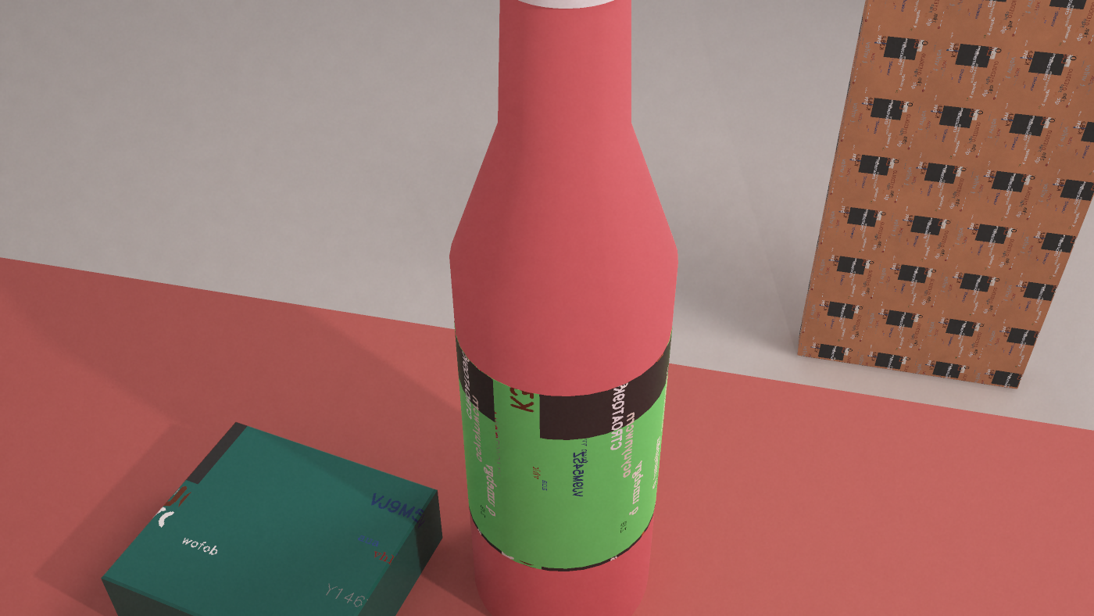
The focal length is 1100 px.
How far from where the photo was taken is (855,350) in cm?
167.7

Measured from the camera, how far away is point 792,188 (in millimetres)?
2058

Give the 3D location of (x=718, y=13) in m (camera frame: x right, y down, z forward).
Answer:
(0.407, -0.697, 2.601)

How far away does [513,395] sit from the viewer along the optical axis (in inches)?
11.21

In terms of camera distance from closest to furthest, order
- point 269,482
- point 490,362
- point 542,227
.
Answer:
point 542,227 < point 490,362 < point 269,482

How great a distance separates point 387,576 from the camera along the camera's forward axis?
0.348 metres

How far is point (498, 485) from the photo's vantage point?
0.313m

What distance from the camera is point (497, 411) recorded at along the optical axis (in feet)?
0.960

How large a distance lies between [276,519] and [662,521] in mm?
135

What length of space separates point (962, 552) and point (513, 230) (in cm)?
22.2

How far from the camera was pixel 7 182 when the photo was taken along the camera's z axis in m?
2.082

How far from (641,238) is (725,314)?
5.073ft

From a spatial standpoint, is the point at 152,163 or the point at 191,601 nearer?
the point at 191,601

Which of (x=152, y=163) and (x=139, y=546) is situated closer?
(x=139, y=546)

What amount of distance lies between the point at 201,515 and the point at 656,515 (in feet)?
0.516

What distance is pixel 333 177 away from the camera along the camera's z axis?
208.9cm

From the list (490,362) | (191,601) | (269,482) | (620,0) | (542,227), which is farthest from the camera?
(269,482)

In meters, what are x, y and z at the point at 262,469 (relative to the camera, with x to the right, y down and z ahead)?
(-0.098, 0.055, 0.376)

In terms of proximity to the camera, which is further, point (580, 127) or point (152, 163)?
point (152, 163)

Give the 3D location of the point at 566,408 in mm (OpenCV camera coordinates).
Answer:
(5, 26, 283)

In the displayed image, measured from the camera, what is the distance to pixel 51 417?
434 millimetres

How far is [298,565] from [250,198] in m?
1.779

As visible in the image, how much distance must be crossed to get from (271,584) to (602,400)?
0.429ft
